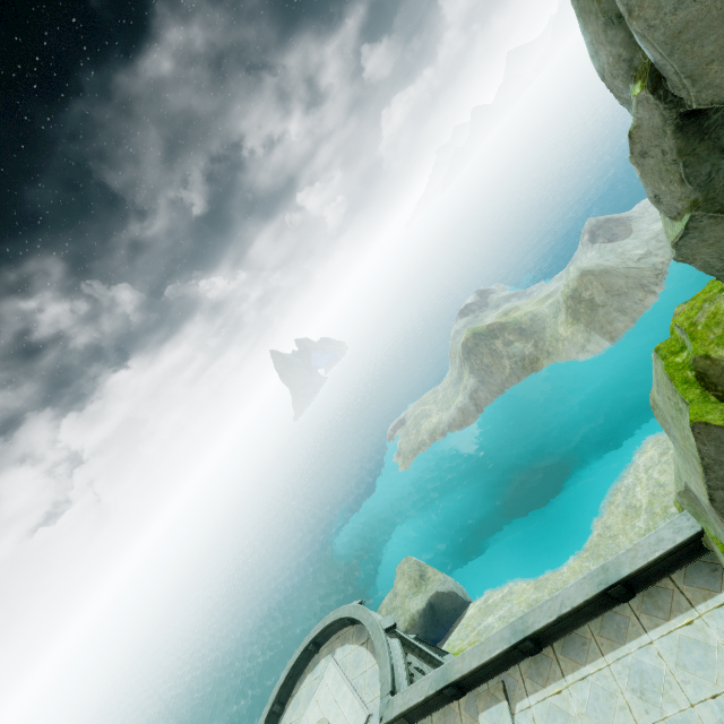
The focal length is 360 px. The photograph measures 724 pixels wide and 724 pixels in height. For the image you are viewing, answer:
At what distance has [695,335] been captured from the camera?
762cm

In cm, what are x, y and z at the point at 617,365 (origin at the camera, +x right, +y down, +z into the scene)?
(2405, 37, 3412)

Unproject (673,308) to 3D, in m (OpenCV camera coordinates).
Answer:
(28.73, -4.95, 33.38)

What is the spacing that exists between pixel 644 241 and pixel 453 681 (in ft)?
146

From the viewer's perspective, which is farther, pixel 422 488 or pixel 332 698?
pixel 422 488

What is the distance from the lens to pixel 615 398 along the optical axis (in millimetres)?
33531

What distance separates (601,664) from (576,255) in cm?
4876

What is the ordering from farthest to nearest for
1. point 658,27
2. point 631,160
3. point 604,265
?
point 604,265, point 631,160, point 658,27

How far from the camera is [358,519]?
2324 inches

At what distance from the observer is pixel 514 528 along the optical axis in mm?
33281

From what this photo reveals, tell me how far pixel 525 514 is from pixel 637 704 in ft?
95.7

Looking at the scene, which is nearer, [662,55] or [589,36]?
[662,55]

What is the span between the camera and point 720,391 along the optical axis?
7.26m

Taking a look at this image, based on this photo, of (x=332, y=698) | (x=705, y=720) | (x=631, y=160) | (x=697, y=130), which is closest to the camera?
(x=697, y=130)

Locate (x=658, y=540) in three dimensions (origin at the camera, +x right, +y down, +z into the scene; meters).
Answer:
(8.99, 5.39, 10.96)

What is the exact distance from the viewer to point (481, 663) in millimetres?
12992

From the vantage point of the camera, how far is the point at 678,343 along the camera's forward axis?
812cm

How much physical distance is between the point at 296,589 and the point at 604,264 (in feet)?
243

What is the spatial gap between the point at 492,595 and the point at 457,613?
3.28 metres

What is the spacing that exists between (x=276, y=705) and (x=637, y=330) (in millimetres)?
41081

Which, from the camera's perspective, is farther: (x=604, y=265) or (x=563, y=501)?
(x=604, y=265)

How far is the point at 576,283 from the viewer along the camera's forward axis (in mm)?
38688

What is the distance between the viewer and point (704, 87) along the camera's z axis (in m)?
4.25
